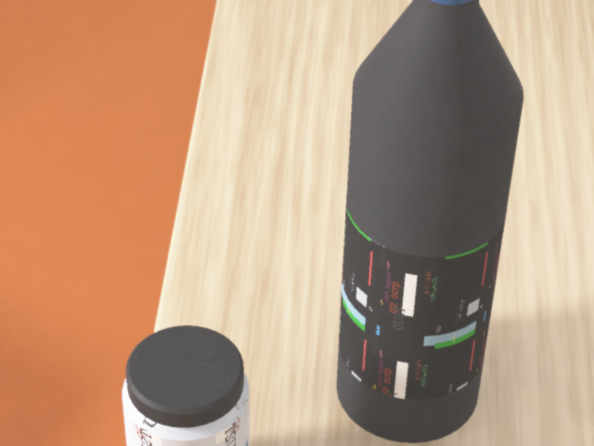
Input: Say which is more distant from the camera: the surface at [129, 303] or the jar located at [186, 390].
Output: the surface at [129, 303]
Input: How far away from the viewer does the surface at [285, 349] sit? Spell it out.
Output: nine hundred fifty-six millimetres
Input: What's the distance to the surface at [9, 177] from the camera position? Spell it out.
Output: two thousand three hundred five millimetres
